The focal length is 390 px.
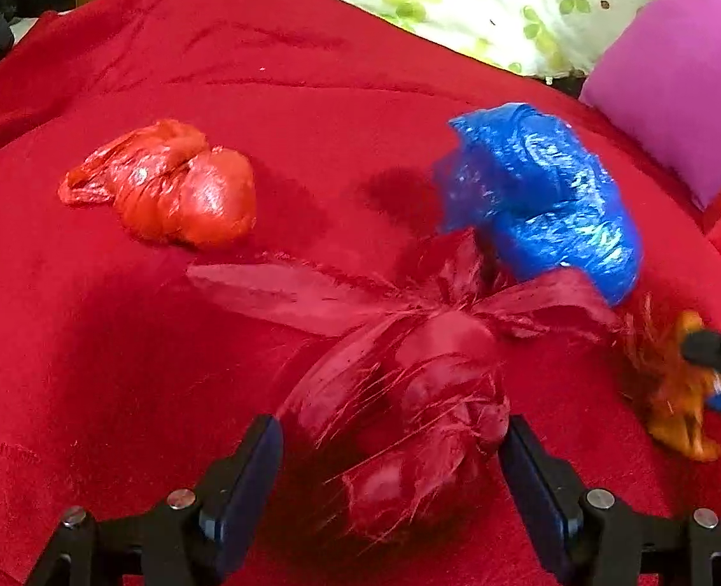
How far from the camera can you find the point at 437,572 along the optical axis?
0.318 ft

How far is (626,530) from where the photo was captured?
5.4 cm

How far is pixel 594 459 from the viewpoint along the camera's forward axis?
4.91 inches

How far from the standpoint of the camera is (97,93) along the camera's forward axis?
0.268 metres

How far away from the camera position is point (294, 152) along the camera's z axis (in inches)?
8.94

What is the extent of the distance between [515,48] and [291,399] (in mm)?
731

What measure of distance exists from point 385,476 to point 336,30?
1.521ft

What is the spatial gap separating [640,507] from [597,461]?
3.1cm

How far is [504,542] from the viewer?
104mm

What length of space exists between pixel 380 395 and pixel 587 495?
7.0 cm

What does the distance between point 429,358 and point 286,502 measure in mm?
64

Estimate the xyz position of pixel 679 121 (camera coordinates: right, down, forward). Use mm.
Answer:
(396, -229, 335)

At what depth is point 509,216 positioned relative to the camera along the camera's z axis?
146 mm

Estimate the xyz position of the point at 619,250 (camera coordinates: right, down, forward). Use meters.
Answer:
(0.105, -0.019, 0.134)

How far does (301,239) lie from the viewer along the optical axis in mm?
181

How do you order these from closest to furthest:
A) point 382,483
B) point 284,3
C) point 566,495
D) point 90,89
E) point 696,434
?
point 566,495, point 382,483, point 696,434, point 90,89, point 284,3

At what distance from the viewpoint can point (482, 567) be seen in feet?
0.322

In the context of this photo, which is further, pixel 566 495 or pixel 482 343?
pixel 482 343

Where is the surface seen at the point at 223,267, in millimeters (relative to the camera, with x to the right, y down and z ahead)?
(-59, -11, 159)

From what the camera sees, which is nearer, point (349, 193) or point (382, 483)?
point (382, 483)

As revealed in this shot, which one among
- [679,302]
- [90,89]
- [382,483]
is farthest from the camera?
[90,89]

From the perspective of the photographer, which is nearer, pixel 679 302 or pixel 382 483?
pixel 382 483

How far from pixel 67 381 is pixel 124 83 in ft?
0.998
